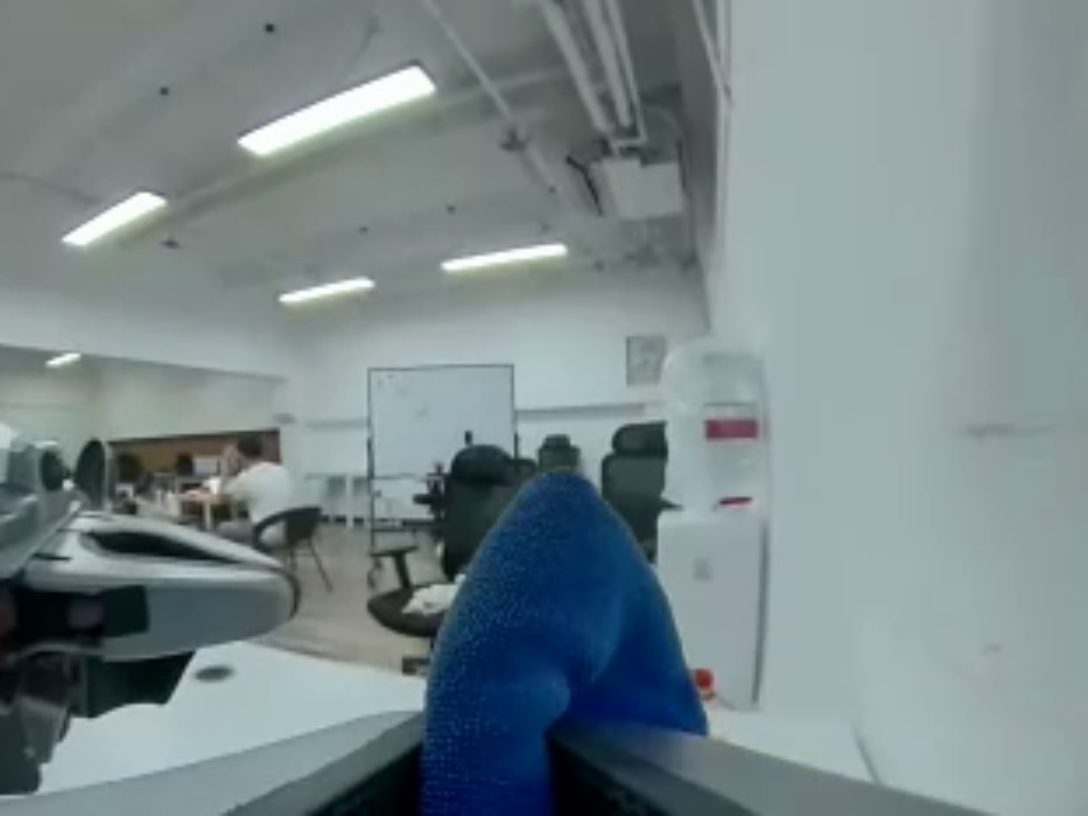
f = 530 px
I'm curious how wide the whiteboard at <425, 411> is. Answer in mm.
Just about 809 mm.

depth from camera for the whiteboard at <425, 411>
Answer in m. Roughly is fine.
4.30 m.

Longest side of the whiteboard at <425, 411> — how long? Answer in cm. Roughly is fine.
My estimate is 118 cm.

